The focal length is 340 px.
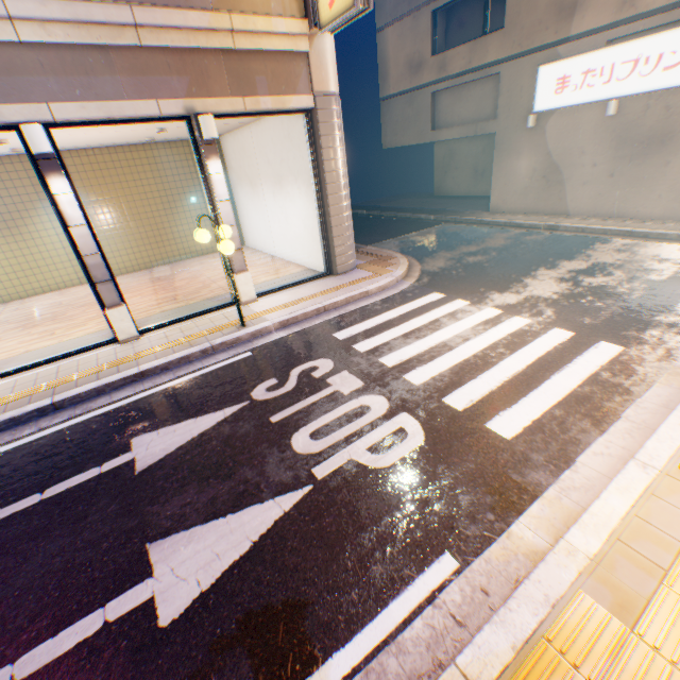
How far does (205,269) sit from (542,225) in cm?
1295

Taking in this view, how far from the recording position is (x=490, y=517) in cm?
336

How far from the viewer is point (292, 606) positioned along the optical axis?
9.49 feet

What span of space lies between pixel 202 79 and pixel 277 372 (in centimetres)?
612

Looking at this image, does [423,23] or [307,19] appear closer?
[307,19]

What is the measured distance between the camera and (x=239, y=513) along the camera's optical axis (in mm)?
3738

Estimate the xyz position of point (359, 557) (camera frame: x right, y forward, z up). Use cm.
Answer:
(18, 318, -203)

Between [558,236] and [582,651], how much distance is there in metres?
12.8

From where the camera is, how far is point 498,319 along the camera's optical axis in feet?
23.1

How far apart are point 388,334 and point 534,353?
8.70 ft

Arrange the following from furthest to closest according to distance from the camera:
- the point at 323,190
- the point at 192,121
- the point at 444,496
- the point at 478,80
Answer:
the point at 478,80
the point at 323,190
the point at 192,121
the point at 444,496

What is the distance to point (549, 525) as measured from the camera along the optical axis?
3.21 m

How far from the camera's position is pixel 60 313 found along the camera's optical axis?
10234 millimetres

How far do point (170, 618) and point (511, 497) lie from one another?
338 centimetres

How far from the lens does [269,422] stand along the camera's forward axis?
5.03 meters

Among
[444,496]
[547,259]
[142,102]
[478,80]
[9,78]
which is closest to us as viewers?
[444,496]

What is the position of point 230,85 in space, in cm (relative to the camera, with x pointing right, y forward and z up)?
(-232, 717, 536)

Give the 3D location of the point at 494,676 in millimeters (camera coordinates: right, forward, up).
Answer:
(1008, 2217, -2193)

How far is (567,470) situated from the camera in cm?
372

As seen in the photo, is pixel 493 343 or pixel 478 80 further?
pixel 478 80

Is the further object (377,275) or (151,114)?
(377,275)

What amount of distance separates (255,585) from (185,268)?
12868 mm

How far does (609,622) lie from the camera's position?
2385 mm
